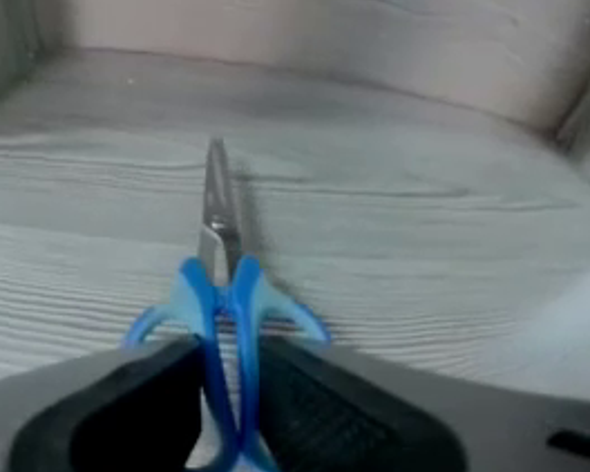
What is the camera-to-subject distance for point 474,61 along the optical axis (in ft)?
0.92

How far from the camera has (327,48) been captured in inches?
9.95

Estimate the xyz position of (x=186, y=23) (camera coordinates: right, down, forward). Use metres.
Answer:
(-0.080, -0.165, 0.218)

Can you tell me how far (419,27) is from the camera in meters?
0.25

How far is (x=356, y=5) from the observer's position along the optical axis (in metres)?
0.23

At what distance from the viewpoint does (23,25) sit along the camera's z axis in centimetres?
17.3

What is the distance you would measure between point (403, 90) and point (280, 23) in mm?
131

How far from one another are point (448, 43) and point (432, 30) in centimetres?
2.2

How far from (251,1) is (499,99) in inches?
10.56

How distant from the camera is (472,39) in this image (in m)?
0.26

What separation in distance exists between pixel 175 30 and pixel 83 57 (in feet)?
0.26

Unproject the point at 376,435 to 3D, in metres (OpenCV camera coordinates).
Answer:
(0.017, 0.039, 0.063)

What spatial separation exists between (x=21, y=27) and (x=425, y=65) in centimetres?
34.5

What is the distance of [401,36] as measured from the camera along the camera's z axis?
9.98 inches

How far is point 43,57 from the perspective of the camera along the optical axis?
198 millimetres

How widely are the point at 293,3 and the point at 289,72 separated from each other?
0.192ft

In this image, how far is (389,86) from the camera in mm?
287

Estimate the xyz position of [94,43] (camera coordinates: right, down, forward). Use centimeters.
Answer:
(-16.3, -15.8, 21.6)
